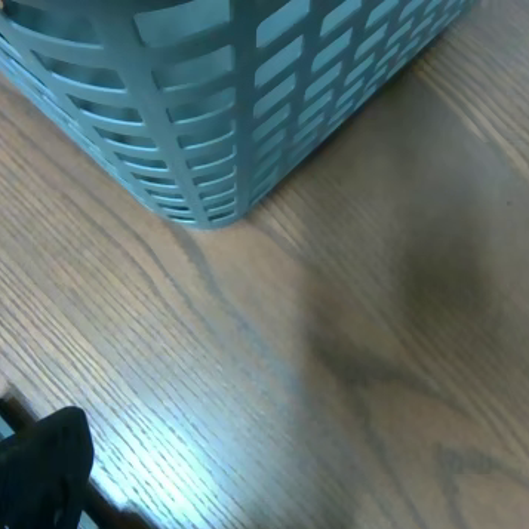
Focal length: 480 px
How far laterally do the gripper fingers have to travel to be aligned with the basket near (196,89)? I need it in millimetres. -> 41 left
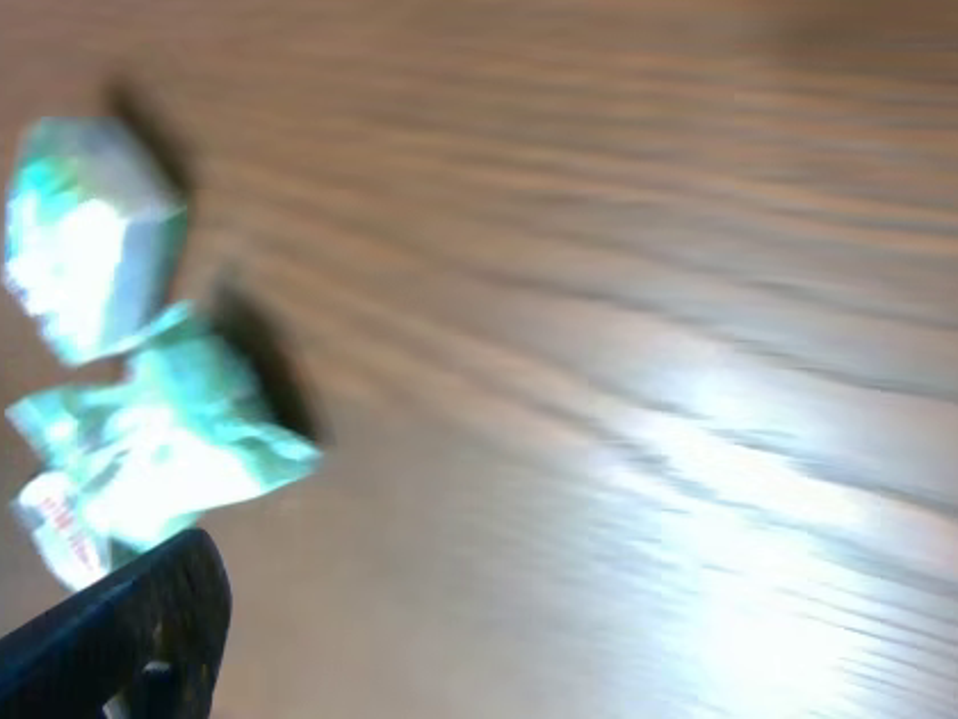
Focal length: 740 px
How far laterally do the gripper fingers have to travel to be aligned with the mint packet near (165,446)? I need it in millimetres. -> 143 left
